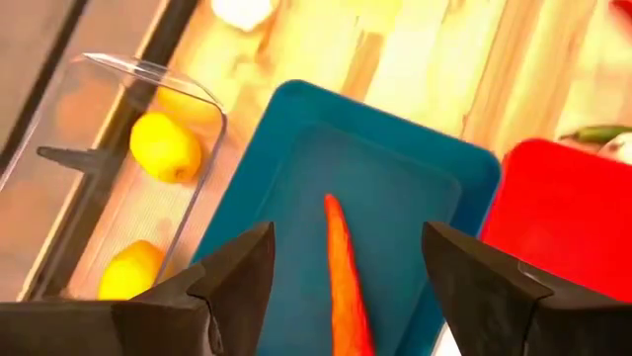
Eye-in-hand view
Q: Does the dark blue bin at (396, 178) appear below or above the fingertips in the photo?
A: above
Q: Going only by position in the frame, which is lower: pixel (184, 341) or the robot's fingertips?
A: pixel (184, 341)
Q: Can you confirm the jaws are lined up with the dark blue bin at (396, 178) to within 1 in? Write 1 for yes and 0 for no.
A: 0
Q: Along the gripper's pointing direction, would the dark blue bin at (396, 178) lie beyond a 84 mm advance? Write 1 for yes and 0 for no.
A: 1
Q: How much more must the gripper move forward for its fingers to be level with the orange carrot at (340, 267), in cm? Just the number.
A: 13.3
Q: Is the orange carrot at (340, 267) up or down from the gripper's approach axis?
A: down
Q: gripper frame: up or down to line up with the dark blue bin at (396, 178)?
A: down
